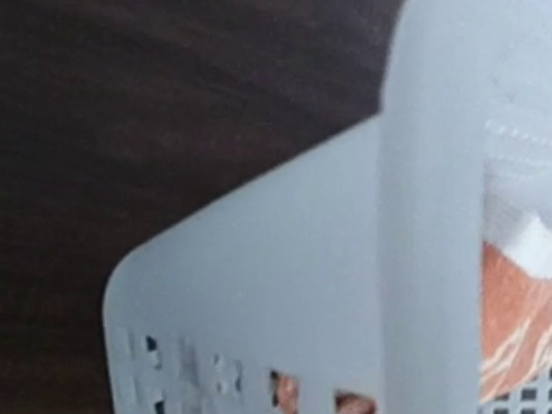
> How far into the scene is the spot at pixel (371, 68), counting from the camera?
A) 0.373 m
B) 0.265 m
B) 0.265 m
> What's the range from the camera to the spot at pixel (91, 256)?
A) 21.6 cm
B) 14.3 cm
B) 14.3 cm
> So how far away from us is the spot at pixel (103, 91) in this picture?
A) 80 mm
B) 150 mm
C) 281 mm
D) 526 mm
B) 150 mm
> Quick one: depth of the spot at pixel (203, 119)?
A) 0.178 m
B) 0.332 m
A) 0.178 m
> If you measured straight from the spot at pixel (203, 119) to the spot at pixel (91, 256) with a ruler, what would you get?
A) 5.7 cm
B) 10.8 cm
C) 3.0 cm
A) 5.7 cm
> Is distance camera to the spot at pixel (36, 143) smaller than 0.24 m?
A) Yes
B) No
A) Yes
